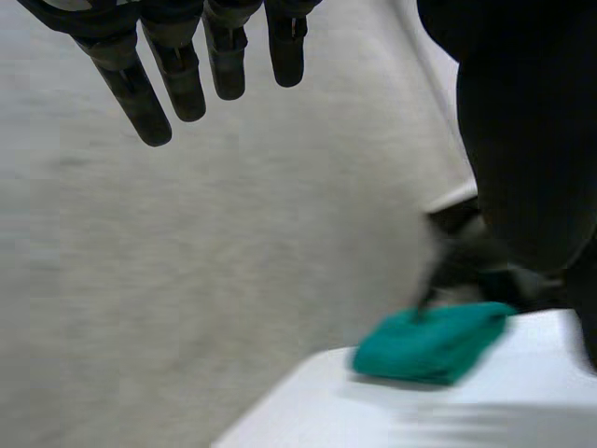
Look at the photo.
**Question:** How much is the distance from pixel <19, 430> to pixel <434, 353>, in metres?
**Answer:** 0.560 metres

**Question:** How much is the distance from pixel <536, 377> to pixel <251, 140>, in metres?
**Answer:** 0.777 metres

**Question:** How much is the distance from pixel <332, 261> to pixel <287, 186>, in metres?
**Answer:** 0.247 metres

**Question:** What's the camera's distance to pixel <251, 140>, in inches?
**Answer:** 37.5 inches

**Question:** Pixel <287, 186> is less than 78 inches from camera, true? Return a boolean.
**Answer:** True

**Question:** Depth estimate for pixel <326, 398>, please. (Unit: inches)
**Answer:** 24.2 inches

